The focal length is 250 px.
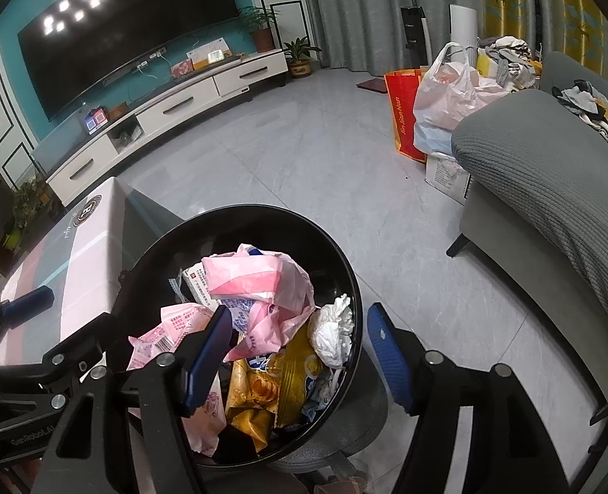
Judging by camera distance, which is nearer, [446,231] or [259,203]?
[446,231]

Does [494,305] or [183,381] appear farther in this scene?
[494,305]

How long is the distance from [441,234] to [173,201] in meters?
1.080

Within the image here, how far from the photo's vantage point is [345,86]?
1.591 m

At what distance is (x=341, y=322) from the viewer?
158mm

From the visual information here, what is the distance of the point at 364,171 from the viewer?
917 millimetres

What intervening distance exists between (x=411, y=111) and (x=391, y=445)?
99.7cm

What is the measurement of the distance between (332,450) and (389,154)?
3.314ft

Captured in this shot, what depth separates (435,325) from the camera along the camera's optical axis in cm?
53.1

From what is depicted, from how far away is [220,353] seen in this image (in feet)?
0.307

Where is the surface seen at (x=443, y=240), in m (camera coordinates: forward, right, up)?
(0.666, 0.407, 0.019)

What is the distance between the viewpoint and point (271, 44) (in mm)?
1579

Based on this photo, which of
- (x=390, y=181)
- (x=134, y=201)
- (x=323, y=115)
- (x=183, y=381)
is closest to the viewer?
(x=183, y=381)

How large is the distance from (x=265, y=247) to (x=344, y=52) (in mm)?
2370

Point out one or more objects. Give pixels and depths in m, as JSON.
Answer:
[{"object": "white tissue", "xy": [333, 330], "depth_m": 0.151}, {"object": "crumpled pink bag", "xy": [261, 281], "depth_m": 0.128}, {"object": "bin", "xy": [347, 272], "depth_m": 0.172}]

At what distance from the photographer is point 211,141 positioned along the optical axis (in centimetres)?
135.2

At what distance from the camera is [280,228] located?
230 mm

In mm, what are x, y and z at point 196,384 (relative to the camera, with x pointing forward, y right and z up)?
(67, -34, -44)
